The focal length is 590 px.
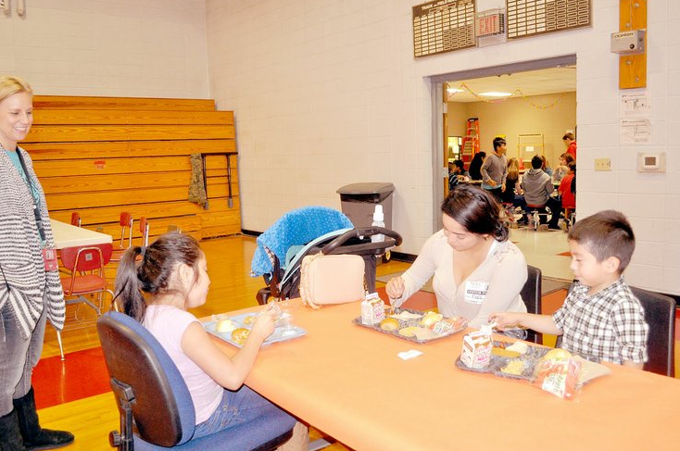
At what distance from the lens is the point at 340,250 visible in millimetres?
3108

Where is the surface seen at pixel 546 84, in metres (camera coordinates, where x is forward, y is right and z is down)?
(14.45, 5.01, -3.42)

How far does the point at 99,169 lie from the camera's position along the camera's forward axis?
8.91 meters

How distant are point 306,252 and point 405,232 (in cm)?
422

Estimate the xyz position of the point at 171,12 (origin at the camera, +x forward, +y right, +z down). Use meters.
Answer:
(10.36, -2.93, -3.72)

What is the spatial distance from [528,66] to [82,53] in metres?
7.17

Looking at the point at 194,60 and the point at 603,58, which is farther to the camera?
the point at 194,60

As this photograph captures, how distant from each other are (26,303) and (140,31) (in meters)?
8.70

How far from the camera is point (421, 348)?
1921 mm

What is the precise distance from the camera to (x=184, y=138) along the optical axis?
31.9 feet

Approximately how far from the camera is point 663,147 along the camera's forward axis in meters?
4.84

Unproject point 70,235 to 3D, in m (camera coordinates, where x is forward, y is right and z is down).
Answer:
(4.77, -2.16, 0.08)

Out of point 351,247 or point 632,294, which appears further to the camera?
point 351,247

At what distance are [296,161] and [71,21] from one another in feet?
14.3

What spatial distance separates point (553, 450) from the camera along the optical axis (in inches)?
48.8

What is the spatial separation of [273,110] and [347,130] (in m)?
1.83

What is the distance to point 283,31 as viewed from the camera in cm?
874

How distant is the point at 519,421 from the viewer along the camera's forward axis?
1.38 m

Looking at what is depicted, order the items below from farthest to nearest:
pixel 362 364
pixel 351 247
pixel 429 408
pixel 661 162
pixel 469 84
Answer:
1. pixel 469 84
2. pixel 661 162
3. pixel 351 247
4. pixel 362 364
5. pixel 429 408

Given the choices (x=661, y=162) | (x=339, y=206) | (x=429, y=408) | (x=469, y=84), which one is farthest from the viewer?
(x=469, y=84)

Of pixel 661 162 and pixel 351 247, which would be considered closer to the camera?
pixel 351 247

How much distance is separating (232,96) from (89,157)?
8.62 feet

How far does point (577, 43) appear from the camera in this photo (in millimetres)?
5317
